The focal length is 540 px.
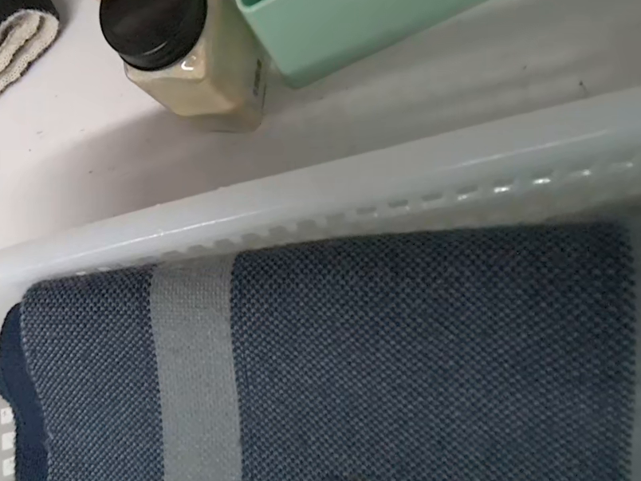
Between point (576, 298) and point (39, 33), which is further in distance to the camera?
point (39, 33)

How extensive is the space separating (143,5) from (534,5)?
0.609 ft

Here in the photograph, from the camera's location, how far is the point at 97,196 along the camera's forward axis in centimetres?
30.8

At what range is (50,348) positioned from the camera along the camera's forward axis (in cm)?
19.3

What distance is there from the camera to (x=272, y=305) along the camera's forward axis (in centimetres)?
18.5

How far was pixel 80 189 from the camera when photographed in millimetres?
310

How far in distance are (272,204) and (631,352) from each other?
10.5cm

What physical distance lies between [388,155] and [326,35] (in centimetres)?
9.8

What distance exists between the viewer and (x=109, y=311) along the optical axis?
0.19 meters

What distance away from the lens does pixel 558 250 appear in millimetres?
175

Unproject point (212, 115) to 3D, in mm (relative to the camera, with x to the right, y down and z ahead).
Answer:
(-55, -59, 266)

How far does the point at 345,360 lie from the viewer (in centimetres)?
18.8

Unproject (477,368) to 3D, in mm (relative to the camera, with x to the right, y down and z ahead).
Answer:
(45, 36, 184)

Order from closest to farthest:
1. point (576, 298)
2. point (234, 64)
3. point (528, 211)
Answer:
point (576, 298), point (528, 211), point (234, 64)

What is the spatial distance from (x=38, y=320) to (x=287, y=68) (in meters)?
0.16

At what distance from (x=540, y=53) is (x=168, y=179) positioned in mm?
193

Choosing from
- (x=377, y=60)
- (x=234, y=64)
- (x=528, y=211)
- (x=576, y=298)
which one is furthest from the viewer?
(x=377, y=60)

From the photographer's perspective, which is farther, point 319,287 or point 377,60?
point 377,60

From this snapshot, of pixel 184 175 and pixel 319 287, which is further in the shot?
pixel 184 175

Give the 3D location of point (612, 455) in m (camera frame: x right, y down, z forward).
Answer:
(0.079, 0.057, 0.181)

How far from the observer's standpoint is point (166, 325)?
0.19 meters

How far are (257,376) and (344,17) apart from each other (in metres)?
0.15

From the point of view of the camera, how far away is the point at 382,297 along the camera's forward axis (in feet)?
0.60
